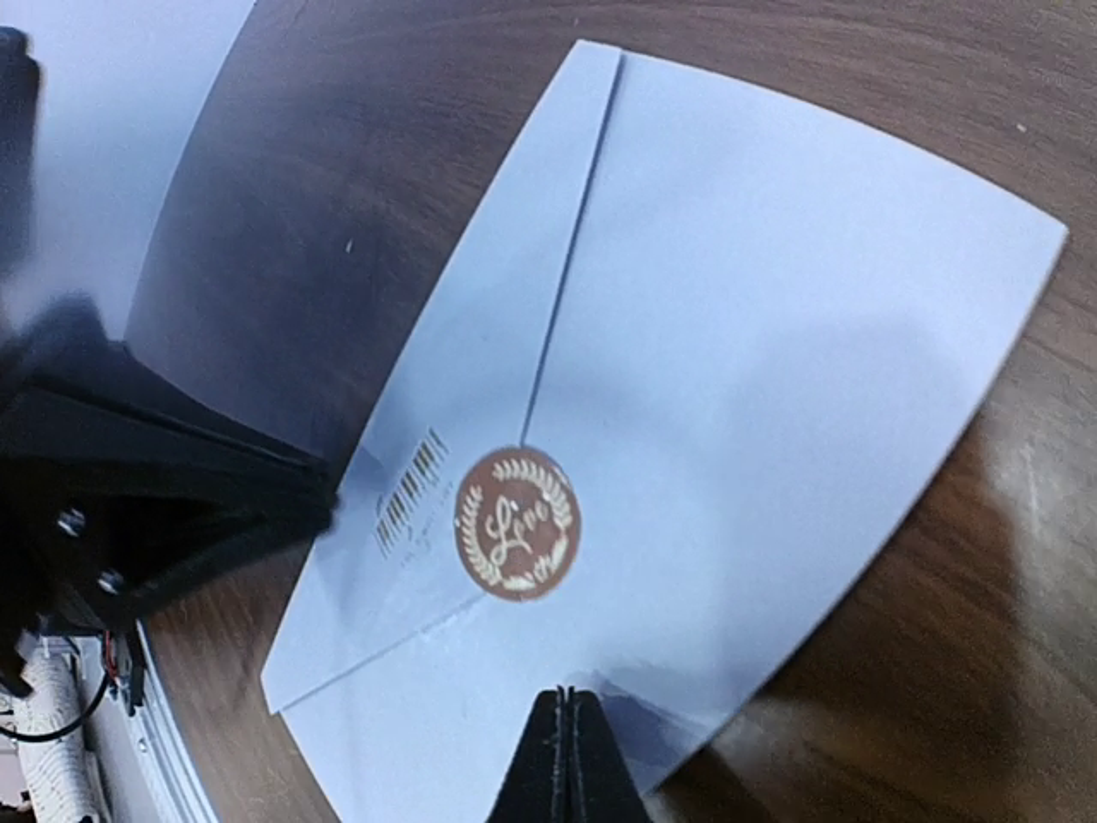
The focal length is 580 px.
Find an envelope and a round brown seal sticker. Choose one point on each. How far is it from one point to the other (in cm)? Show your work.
Envelope: at (722, 318), depth ≈ 9.5 cm
Round brown seal sticker: at (516, 522), depth ≈ 11.4 cm
Difference across the image ≈ 5.2 cm
Depth difference = 11.4 − 9.5 = 1.9 cm
Total distance = √(difference across the image² + depth difference²) = √(5.2² + 1.9²) = 5.5 cm
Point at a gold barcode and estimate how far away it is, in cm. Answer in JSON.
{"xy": [420, 479], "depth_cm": 13.4}
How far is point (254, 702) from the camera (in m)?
0.19
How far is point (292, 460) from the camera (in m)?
0.12
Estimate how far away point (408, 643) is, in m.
0.13
